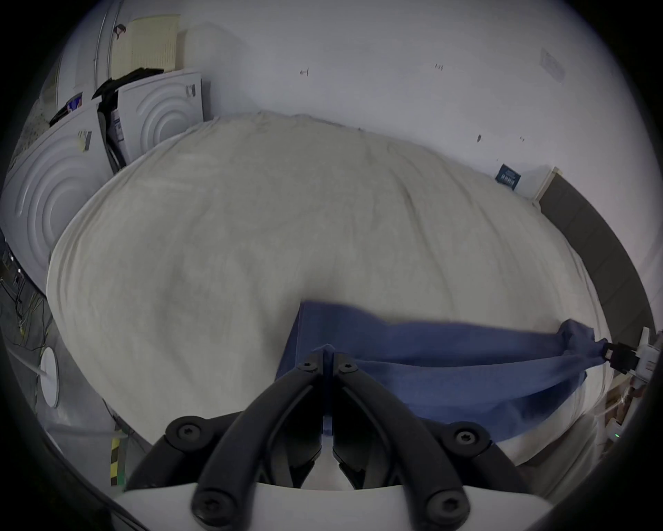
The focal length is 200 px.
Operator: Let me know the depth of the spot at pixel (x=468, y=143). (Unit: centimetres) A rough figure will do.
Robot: Approximately 77 cm
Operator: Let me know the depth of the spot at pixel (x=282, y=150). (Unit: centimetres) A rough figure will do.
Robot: Approximately 43 cm
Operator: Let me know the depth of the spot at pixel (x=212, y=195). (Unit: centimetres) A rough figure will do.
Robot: Approximately 28 cm
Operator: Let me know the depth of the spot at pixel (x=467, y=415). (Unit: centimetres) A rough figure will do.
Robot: Approximately 14 cm
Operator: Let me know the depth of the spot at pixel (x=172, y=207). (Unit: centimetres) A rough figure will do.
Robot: Approximately 25 cm
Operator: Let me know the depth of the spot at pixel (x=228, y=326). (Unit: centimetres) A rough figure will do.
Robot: Approximately 16 cm
